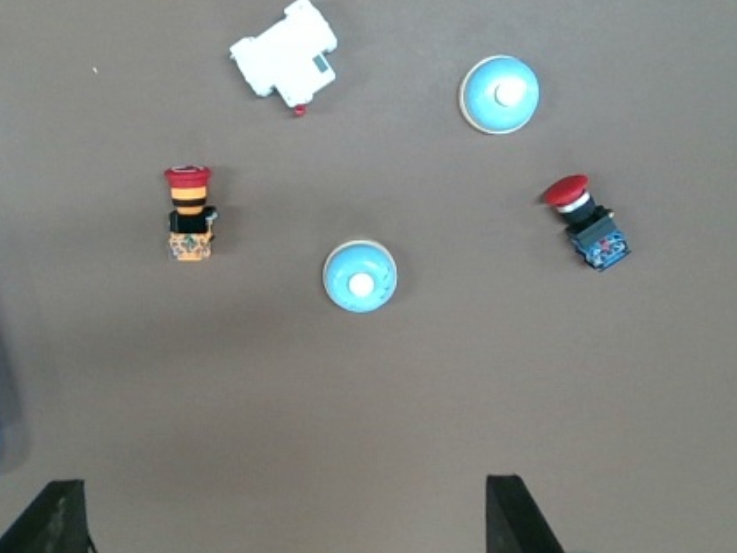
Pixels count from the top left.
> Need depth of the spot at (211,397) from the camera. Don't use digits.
Twenty-four inches
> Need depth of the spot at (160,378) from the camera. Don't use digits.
Twenty-four inches
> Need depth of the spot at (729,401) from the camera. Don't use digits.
Twenty-five inches
